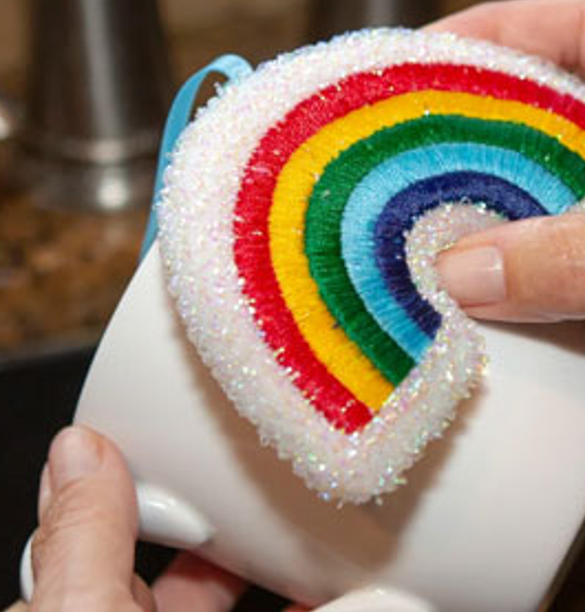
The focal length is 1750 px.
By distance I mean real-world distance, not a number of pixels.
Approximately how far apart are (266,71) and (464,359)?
3.9 inches

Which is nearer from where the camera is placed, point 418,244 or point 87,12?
point 418,244

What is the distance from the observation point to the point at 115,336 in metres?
0.47

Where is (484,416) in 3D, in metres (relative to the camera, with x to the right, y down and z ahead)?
(0.05, 0.03, 0.46)

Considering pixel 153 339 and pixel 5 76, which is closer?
pixel 153 339

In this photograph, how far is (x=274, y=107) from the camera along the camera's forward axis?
0.46 meters

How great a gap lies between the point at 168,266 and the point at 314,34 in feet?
1.22

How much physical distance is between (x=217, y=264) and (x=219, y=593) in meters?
0.19

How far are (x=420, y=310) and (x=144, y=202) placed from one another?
1.04ft

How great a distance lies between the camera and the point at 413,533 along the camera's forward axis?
18.4 inches

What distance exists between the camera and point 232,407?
1.50 ft

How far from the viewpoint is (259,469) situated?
1.52 feet

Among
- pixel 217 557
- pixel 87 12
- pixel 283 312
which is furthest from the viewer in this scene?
pixel 87 12

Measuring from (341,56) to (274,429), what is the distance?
0.11 m

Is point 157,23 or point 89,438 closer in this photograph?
point 89,438

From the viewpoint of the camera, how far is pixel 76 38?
732 millimetres

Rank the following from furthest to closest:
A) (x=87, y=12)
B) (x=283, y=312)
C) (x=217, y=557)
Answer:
1. (x=87, y=12)
2. (x=217, y=557)
3. (x=283, y=312)

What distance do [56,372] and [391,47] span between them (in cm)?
25

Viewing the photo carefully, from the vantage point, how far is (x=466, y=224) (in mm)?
463

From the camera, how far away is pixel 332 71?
47 centimetres

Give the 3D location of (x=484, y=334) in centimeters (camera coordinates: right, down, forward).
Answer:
(5, 1, 46)

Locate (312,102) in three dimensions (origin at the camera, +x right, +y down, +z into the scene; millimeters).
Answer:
(5, -53, 456)

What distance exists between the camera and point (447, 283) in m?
0.45
